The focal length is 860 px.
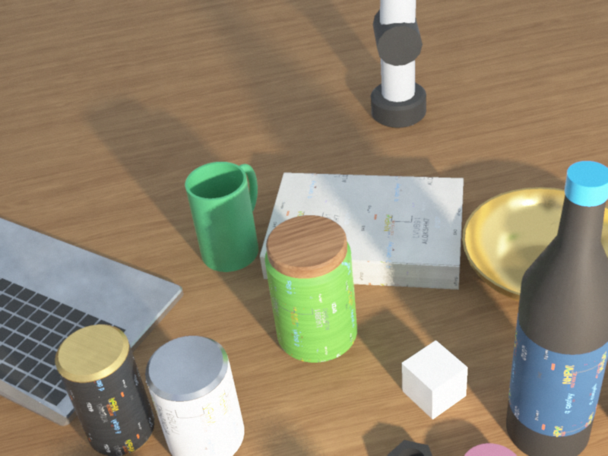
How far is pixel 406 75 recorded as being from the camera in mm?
1143

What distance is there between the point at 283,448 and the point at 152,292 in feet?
0.837

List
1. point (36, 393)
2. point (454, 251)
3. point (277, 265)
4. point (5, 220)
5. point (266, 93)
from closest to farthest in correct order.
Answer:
point (277, 265), point (36, 393), point (454, 251), point (5, 220), point (266, 93)

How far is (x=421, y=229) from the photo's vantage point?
0.970 m

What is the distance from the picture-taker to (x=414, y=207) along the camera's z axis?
3.280 ft

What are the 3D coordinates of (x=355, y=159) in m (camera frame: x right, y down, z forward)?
(0.068, -0.091, 1.137)

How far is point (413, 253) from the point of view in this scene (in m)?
0.942

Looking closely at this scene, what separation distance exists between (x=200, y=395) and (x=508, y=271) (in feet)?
1.297

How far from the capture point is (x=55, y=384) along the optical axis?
2.885ft

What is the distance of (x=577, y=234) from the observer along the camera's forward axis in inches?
24.57

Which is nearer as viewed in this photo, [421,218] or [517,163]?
[421,218]

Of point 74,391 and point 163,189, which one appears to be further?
point 163,189

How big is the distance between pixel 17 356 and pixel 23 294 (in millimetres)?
94

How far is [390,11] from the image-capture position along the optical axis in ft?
3.547

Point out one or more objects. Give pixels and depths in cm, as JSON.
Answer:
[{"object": "block", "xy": [434, 379], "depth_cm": 80.3}, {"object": "book", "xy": [384, 223], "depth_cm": 98.3}, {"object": "mug", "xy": [225, 214], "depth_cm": 94.2}, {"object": "bottle", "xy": [563, 327], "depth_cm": 65.8}]

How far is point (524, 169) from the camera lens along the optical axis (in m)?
1.089

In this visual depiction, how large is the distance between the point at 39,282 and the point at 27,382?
150 millimetres

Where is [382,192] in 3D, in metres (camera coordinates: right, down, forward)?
(0.094, -0.042, 1.025)
